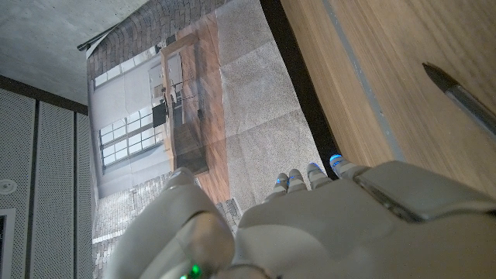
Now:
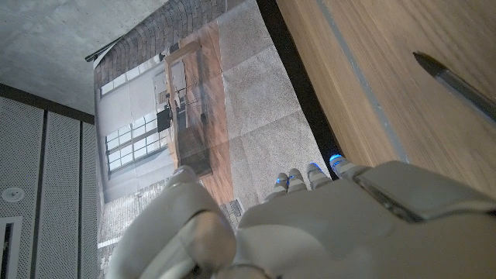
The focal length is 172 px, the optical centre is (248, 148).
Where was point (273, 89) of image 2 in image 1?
[272, 87]
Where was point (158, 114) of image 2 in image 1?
[153, 108]
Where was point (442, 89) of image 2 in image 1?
[451, 104]
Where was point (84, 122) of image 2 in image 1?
[78, 113]
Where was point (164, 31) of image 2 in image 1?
[160, 21]
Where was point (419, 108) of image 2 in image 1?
[425, 121]
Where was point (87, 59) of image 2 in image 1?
[79, 48]
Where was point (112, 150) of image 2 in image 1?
[106, 145]
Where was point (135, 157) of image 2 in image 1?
[130, 153]
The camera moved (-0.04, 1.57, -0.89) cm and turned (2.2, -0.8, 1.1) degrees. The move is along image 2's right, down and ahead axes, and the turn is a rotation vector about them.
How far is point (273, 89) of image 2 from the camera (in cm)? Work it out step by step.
Match in image 1: (272, 87)
Lens distortion: small, but non-square pixels can throw off triangulation
Depth ~ 52.5 cm
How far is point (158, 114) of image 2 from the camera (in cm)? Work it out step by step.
Match in image 1: (153, 108)
Lens distortion: small
Without the rotation = (153, 108) rotated by (-2.2, 0.8, -1.1) degrees = (156, 117)
Parallax in y = 117 - 114 = 3 px, too small to triangulate
Depth ~ 64.3 cm
